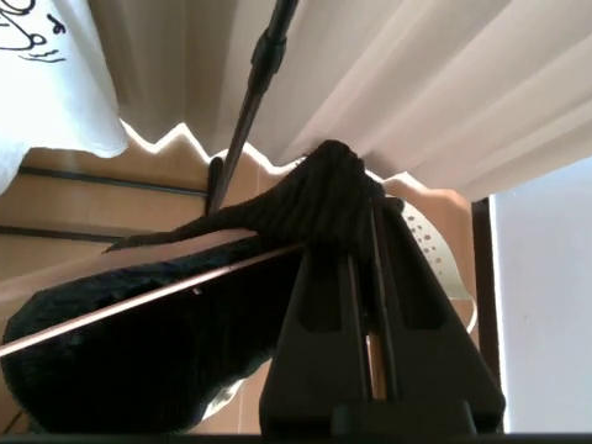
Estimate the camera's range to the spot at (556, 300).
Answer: 1138mm
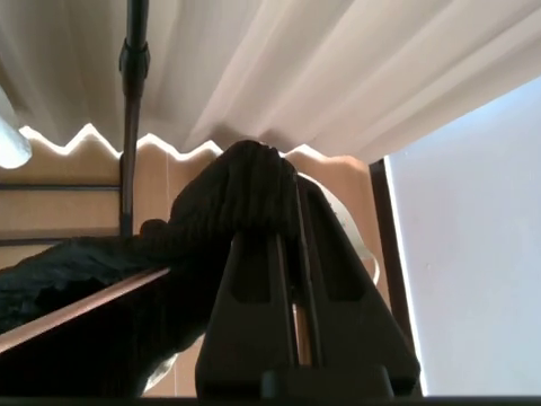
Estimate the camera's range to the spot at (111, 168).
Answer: 1174mm
